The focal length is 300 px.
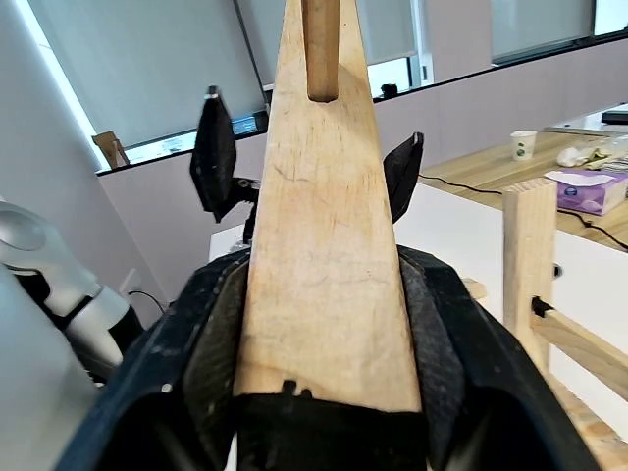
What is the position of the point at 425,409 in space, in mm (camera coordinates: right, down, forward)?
(23, 35, 64)

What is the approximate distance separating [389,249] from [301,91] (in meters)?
0.07

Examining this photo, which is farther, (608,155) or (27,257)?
(608,155)

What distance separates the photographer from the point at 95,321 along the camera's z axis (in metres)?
0.33

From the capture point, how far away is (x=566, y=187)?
2.151 feet

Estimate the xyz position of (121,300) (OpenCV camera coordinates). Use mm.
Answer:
(-240, 66, 362)

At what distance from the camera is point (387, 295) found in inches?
3.00

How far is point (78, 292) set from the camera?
1.059ft

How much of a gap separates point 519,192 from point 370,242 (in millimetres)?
213

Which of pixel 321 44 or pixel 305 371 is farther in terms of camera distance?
pixel 321 44

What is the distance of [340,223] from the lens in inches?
3.42

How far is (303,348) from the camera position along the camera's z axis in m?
0.07

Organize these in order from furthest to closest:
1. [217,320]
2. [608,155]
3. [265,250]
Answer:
[608,155] > [265,250] > [217,320]

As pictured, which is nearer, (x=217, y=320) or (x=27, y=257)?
(x=217, y=320)

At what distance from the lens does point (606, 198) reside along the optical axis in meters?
0.60

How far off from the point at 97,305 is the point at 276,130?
34.1 centimetres

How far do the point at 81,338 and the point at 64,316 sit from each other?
29 mm

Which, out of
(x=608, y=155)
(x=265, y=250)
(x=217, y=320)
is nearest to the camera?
(x=217, y=320)

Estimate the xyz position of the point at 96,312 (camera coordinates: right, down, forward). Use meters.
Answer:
(-0.246, 0.073, 0.329)

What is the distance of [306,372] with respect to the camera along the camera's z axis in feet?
0.22

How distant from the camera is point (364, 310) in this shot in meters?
0.07

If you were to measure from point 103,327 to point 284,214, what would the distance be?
1.135 ft

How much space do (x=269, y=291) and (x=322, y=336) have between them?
0.059 ft
